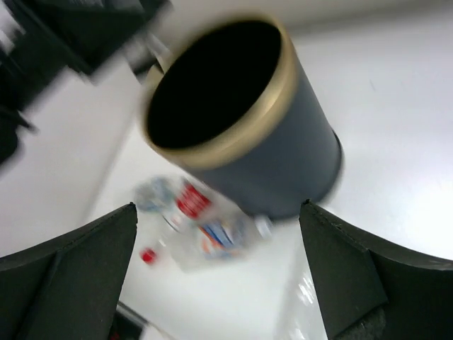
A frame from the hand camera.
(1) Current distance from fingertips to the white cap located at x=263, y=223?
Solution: approximately 33.1 centimetres
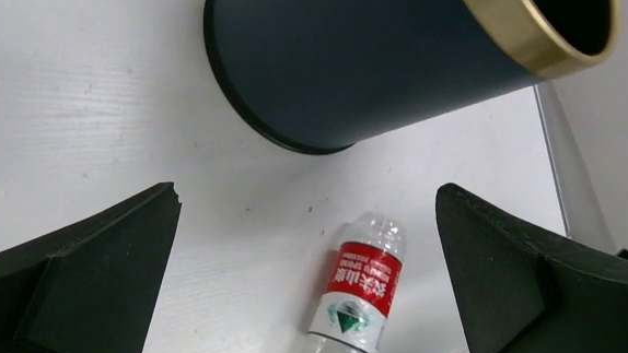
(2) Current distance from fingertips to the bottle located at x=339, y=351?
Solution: approximately 28.4 centimetres
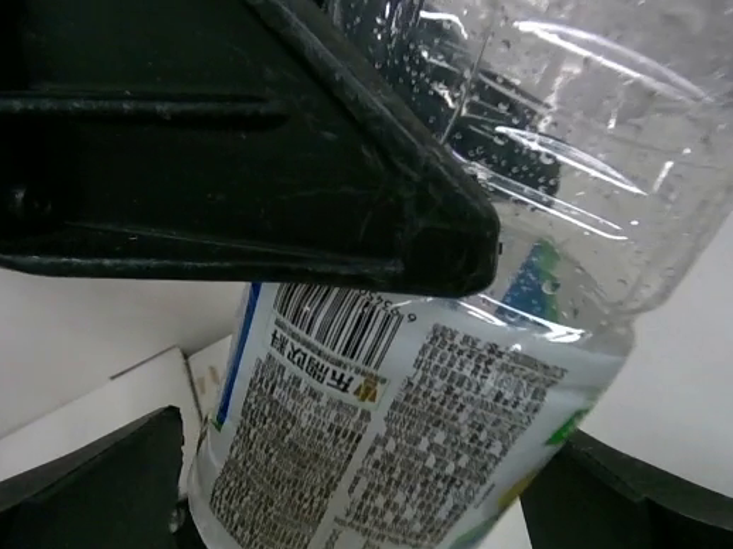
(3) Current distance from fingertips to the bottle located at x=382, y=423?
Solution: approximately 5.3 centimetres
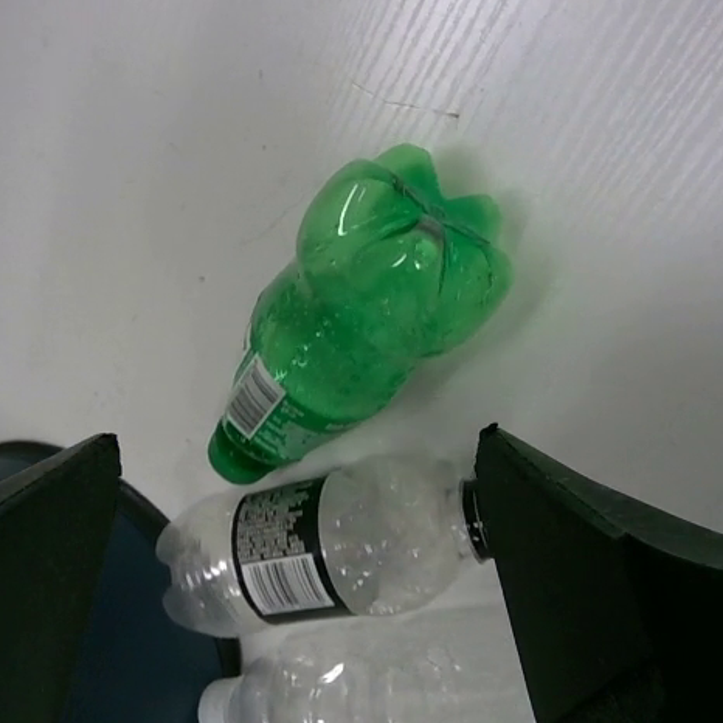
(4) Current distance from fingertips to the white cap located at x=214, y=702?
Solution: approximately 24.3 centimetres
